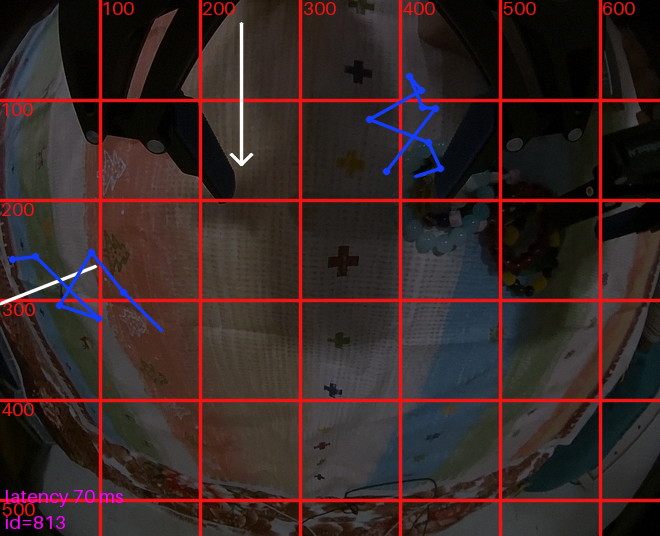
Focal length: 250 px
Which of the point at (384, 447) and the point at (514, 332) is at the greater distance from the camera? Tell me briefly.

The point at (384, 447) is the more distant one.

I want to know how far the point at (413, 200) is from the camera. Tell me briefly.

Estimated at 145 millimetres.

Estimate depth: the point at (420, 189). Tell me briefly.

142 millimetres, roughly.

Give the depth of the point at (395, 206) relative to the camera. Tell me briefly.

That's 146 millimetres.

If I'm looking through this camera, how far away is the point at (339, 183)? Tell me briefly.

I'd estimate 141 millimetres.

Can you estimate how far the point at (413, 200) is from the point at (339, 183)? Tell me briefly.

Roughly 46 millimetres in a straight line.

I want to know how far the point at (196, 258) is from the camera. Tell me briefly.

Around 157 millimetres.

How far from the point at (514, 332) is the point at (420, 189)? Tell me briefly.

170 millimetres or so.

